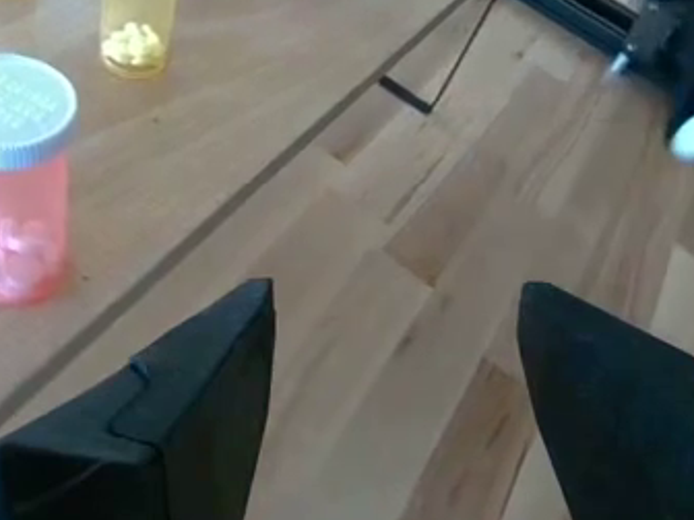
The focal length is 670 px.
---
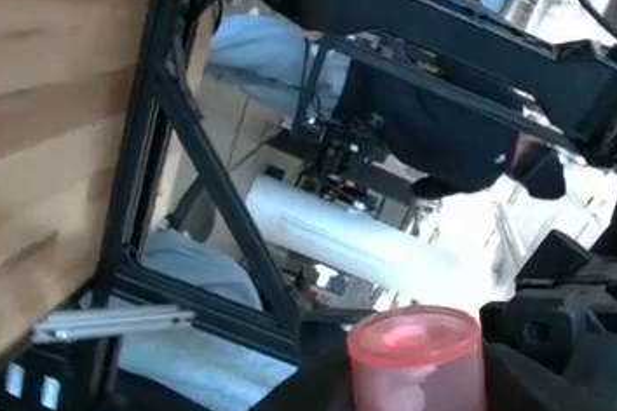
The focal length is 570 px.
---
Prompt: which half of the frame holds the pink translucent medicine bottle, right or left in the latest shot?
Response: right

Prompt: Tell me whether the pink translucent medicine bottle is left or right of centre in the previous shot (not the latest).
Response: left

